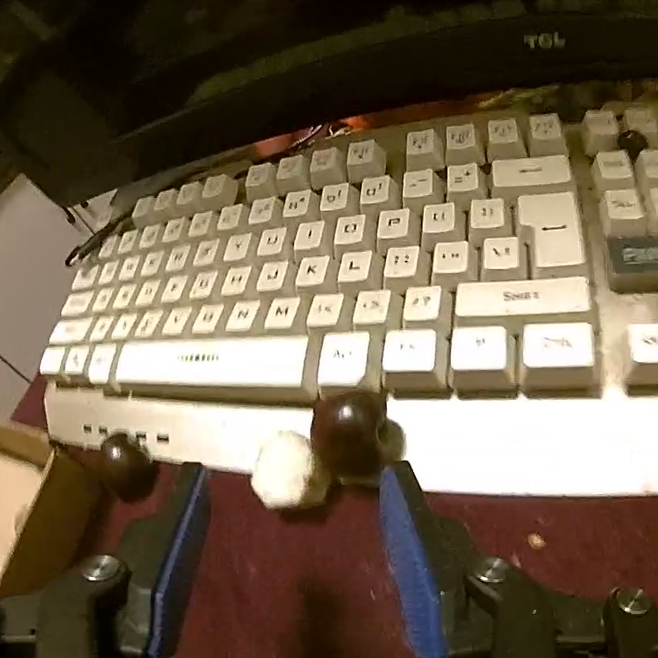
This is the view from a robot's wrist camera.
quick one: in the image, would the keyboard seen at 634,296 go down or up to get to the dark round fruit seen at 348,423?
down
Across the image, toward the dark round fruit seen at 348,423, which way does the keyboard seen at 634,296 need to go? Left or right?
left
In terms of width, is the dark round fruit seen at 348,423 smaller than 0.9 centimetres?
no
